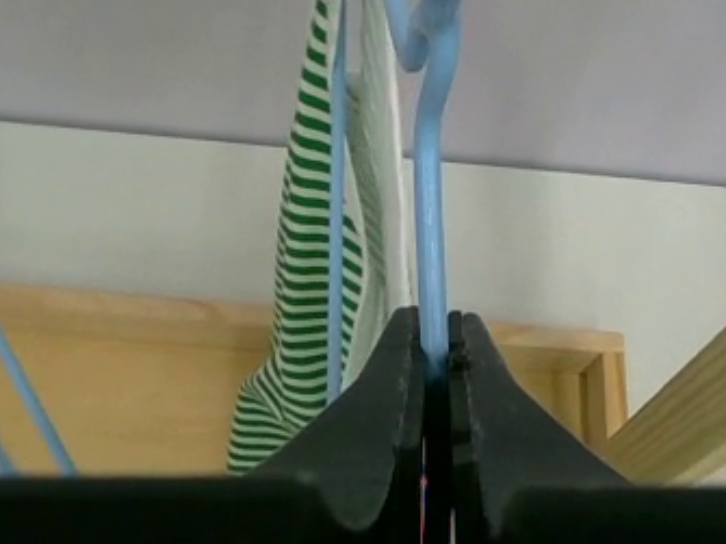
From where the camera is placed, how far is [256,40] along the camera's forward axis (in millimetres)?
605

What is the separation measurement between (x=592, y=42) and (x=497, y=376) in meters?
0.511

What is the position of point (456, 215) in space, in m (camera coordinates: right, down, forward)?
(0.078, -0.047, 0.697)

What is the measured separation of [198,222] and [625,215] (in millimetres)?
354

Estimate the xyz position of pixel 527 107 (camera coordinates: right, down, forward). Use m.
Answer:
(0.128, -0.128, 0.643)

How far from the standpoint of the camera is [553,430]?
0.301ft

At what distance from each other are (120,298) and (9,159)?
0.626ft

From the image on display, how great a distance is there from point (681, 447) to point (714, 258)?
34.5cm

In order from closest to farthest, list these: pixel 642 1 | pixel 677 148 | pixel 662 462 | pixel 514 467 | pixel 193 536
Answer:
pixel 193 536
pixel 514 467
pixel 662 462
pixel 642 1
pixel 677 148

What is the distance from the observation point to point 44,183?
2.288ft

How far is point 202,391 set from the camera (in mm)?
620

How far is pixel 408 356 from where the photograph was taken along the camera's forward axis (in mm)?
119

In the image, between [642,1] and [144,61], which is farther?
[144,61]

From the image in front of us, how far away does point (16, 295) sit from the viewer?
602 mm

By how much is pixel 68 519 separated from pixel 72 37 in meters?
0.645

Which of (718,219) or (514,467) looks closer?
(514,467)

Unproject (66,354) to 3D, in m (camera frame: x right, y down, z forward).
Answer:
(-0.209, 0.058, 0.630)

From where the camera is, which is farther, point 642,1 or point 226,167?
point 226,167

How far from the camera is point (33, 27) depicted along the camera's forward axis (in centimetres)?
61.6

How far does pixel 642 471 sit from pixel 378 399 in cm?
38.2

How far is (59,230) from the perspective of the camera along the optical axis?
679 mm

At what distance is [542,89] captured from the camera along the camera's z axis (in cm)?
62.2

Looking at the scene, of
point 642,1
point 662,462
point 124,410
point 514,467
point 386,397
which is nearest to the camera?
point 514,467
